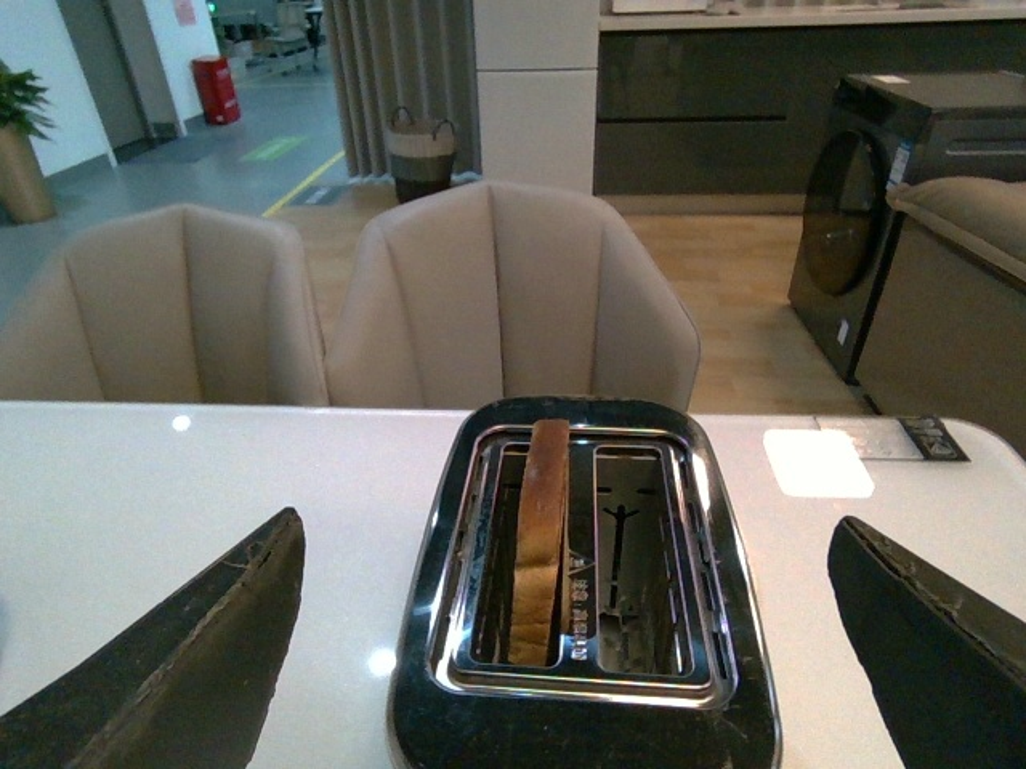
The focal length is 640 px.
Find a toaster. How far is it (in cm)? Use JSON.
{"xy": [650, 676], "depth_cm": 25.0}
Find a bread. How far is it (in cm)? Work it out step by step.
Location: (547, 473)
Edges: (517, 540), (564, 544)
Size in pixels = √((564 - 517)² + (544 - 540)²) = 47 px
Actual size ≈ 2.0 cm
Distance = focal length × actual size / size in pixels = 640 × 2.0 / 47 = 27.2 cm
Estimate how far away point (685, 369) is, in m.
0.87
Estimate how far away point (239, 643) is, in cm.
7.9
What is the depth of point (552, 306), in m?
0.91
